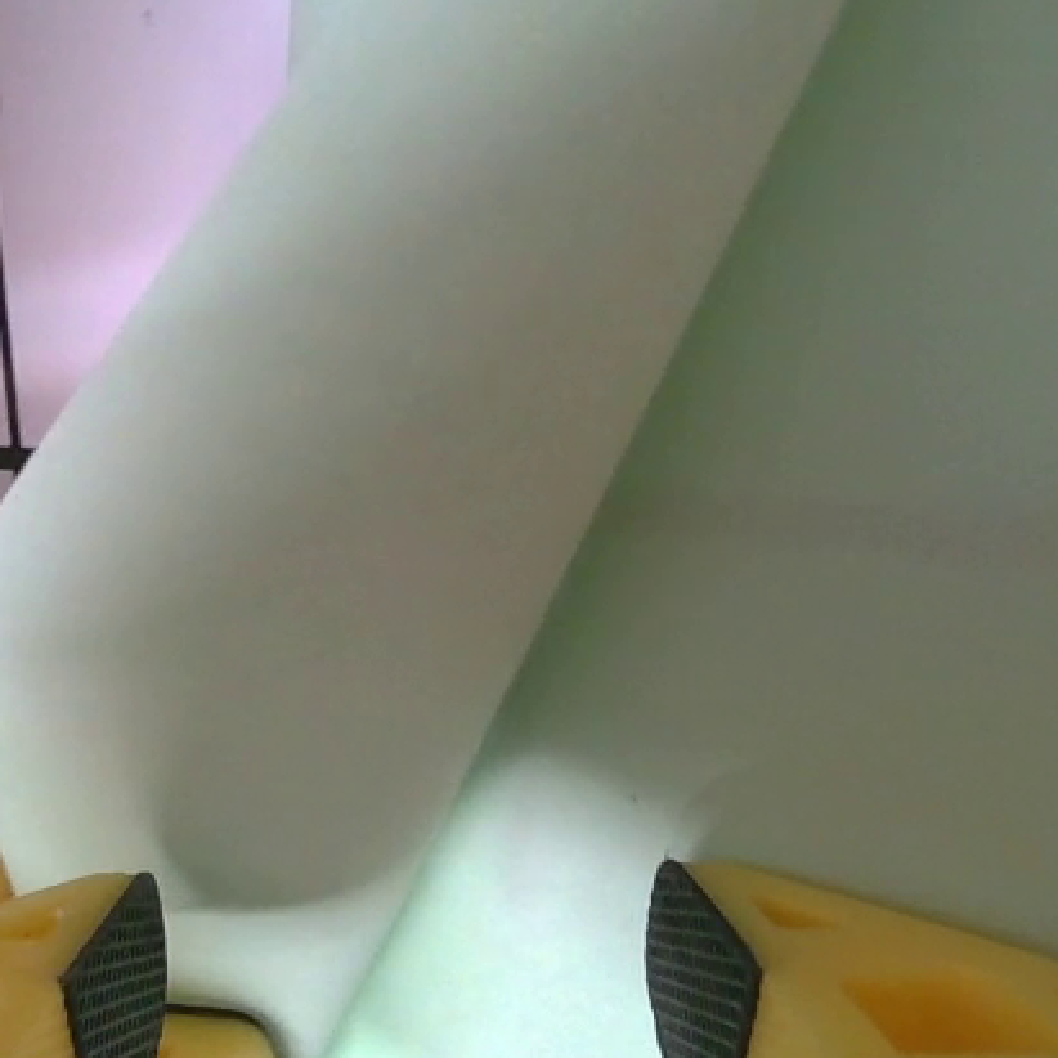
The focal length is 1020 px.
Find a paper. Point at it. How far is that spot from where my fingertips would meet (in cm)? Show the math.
Where the fingertips would meet: at (407, 921), depth ≈ 9.3 cm
Paper: at (227, 639), depth ≈ 9.6 cm
Ahead = object depth - fingertip depth = 9.6 - 9.3 = 0.3 cm
Right of the fingertips ≈ -1.7 cm
Down from the fingertips ≈ -2.6 cm
Total distance = √(ahead² + right² + down²) = √(0.3² + (-1.7)² + (-2.6)²) = 3.1 cm
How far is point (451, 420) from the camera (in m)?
0.087
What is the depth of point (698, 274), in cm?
8.0
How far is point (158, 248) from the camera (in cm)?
13.3
